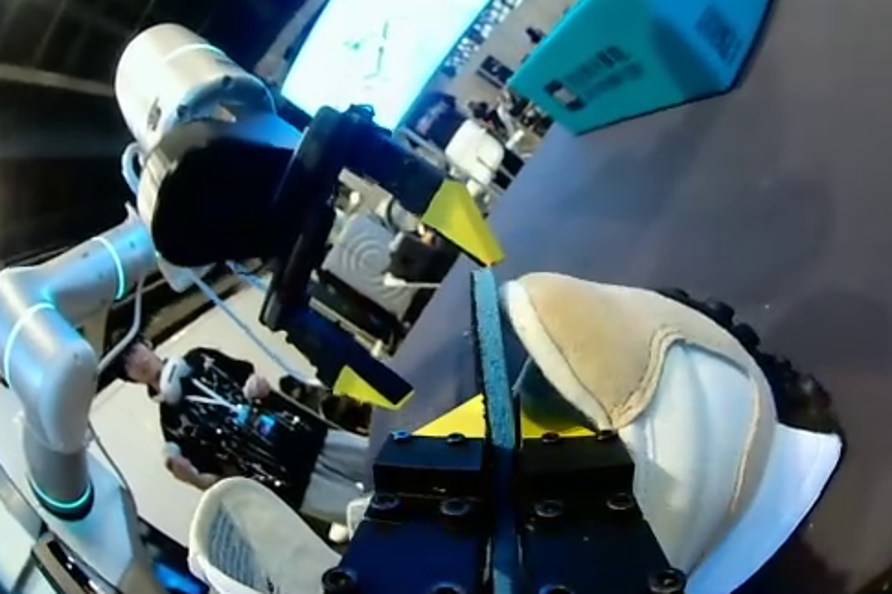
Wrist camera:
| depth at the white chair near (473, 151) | 2784 mm |
